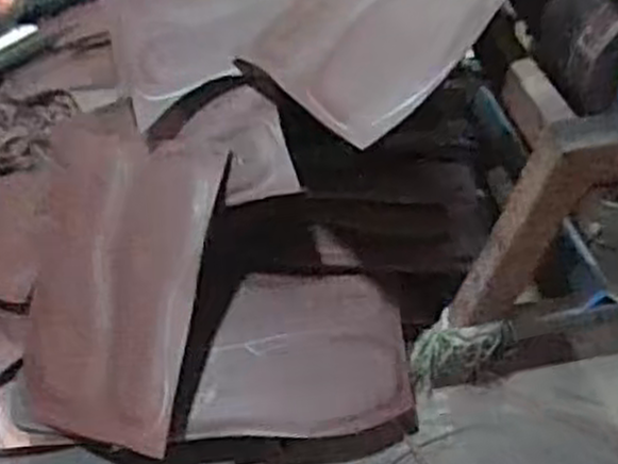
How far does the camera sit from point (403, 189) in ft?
2.51

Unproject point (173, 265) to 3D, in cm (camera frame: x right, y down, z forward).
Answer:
(-11.1, 3.0, 69.5)

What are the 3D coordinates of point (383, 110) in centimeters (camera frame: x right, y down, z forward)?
(5.6, -8.8, 63.7)

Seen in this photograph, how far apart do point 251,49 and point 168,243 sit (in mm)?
175

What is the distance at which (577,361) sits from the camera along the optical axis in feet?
2.80

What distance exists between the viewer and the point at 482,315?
74.3cm

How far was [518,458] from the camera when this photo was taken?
30.02 inches

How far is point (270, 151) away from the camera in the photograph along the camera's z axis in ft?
2.32

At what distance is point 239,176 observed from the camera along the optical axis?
0.70m

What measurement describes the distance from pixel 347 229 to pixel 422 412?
192 mm

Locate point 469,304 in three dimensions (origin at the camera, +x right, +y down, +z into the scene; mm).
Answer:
(145, 68, 746)

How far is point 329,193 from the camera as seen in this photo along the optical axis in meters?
0.78

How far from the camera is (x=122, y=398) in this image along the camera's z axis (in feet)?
2.23

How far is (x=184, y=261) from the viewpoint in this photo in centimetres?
69.3

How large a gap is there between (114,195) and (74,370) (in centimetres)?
15.6
